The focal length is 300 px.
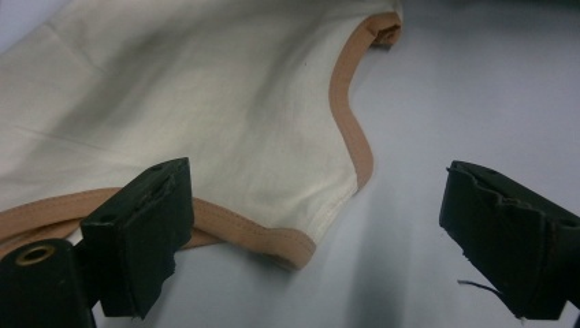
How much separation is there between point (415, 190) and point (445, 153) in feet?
0.092

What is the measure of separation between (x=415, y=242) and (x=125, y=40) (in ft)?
0.721

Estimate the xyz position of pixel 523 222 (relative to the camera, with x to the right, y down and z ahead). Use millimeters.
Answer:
(52, 13, 66)

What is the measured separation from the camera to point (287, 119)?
16.1cm

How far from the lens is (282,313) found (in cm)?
11.2

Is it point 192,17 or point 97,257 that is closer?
point 97,257

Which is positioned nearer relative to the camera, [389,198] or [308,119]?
[389,198]

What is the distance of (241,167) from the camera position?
0.480 feet

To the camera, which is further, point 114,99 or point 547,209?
point 114,99

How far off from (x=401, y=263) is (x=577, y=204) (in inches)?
3.43

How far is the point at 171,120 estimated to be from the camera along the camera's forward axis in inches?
6.43

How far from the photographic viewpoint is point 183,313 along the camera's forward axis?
4.44 inches

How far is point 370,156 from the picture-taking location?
0.483 ft

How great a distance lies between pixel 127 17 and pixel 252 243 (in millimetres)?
201

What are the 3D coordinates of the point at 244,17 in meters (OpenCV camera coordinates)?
(-0.033, -0.106, 0.213)

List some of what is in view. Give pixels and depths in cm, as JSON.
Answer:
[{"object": "tan binding", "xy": [233, 226], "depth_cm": 12.8}]

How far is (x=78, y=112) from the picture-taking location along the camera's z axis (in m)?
0.170

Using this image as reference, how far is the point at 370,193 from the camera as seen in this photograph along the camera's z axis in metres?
0.137
